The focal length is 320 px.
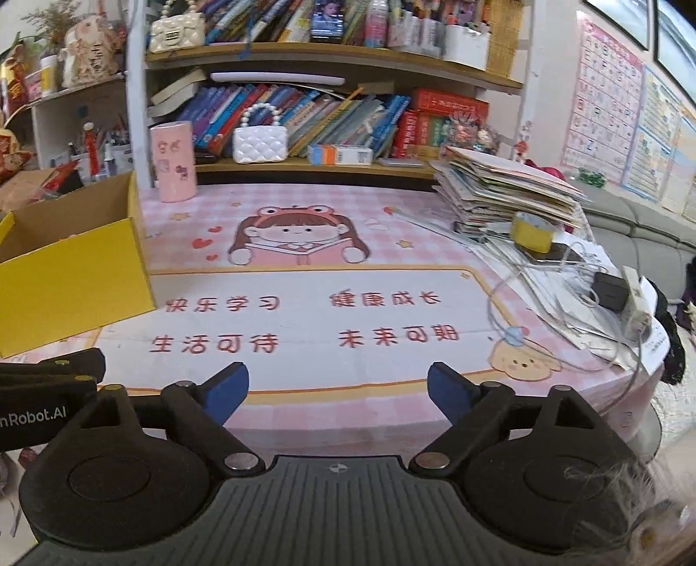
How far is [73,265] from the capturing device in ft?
0.825

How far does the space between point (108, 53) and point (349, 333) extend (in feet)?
2.773

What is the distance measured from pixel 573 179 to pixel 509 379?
118.3 cm

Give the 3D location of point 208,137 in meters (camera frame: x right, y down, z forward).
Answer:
(-0.318, -0.376, 0.704)

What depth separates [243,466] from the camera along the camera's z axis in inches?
2.13

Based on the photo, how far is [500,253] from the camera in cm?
51.5

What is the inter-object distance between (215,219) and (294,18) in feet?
1.689

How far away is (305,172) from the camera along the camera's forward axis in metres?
0.739

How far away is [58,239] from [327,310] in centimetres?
45.0

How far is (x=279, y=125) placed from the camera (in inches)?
27.43

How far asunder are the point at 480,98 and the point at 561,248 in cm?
62.3

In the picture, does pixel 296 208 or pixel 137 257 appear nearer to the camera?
pixel 137 257

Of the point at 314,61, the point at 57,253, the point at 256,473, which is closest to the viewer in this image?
the point at 256,473

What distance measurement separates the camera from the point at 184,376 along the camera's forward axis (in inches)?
10.77

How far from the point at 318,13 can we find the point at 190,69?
13.64 inches

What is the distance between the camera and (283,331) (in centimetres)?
33.5

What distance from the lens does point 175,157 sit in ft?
1.801

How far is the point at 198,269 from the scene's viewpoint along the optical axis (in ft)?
1.360

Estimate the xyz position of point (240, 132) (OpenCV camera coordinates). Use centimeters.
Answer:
(-21.5, -35.2, 65.1)

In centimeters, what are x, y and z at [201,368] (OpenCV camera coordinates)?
(-12.8, 7.5, 28.5)

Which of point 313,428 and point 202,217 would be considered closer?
point 313,428

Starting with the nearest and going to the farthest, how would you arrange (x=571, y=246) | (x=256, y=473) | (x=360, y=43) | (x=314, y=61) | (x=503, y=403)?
(x=256, y=473)
(x=503, y=403)
(x=571, y=246)
(x=360, y=43)
(x=314, y=61)

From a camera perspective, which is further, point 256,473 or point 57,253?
point 57,253
